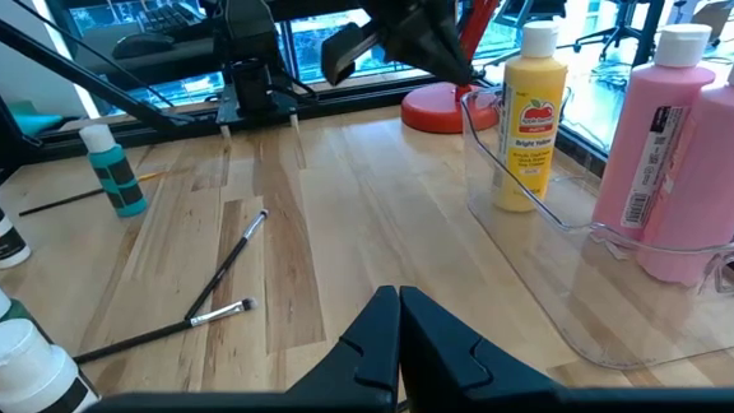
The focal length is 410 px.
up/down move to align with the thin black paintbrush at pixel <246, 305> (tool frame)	down by 0.117 m
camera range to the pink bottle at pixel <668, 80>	0.275 m
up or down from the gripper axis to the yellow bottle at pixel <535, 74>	up
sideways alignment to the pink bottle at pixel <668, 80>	right by 0.194 m
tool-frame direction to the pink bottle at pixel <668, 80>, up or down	up
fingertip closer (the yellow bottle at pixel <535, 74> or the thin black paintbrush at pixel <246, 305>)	the thin black paintbrush
